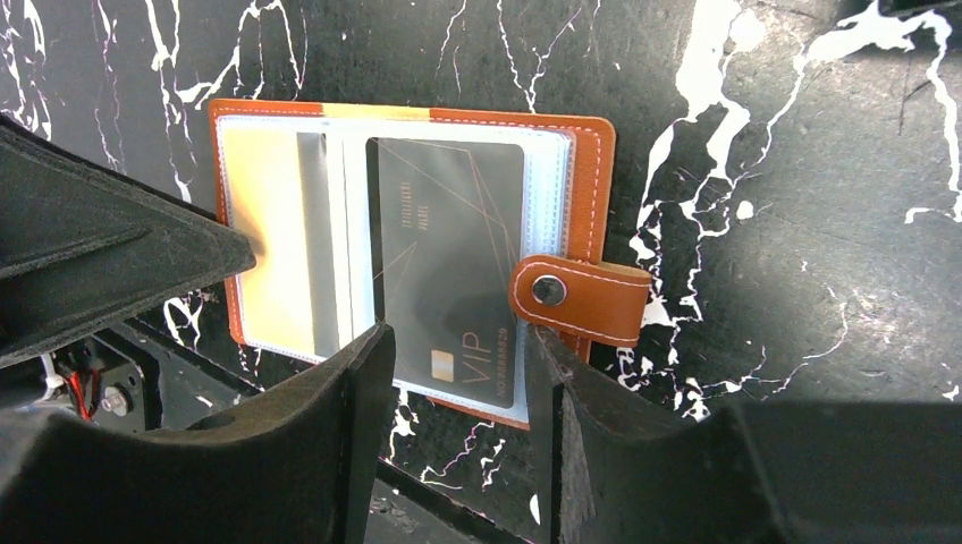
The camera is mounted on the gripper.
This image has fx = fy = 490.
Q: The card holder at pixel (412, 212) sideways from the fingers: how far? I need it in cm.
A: Left 1.4 centimeters.
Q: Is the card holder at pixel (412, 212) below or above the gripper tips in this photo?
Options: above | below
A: above
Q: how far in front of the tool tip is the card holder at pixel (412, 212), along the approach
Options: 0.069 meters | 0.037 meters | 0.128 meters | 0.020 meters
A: 0.037 meters
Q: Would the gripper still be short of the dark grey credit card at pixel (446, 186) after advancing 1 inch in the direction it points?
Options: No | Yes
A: Yes
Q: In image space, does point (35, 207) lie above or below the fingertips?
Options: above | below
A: above
